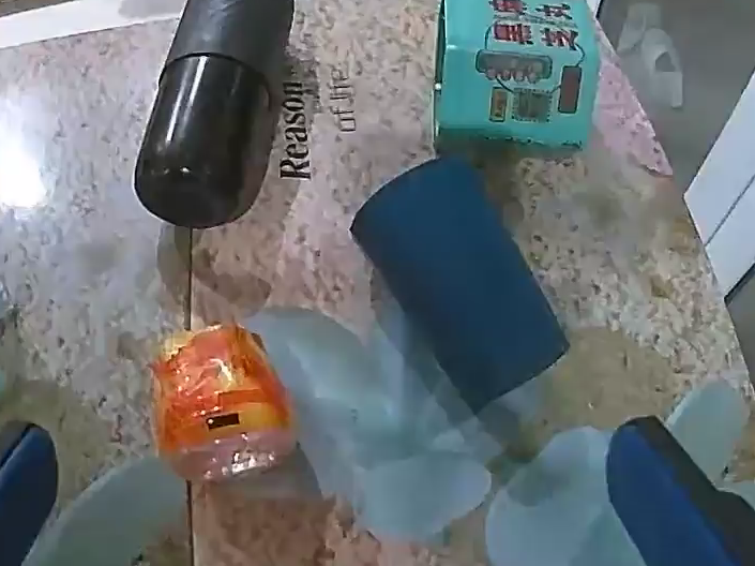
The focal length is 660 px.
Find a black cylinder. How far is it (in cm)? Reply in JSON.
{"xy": [220, 88], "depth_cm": 37.7}
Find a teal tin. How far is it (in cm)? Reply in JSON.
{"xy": [517, 55], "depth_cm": 34.9}
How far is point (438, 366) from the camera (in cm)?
35.2
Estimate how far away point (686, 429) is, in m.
0.323
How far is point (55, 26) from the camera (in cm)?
169.2
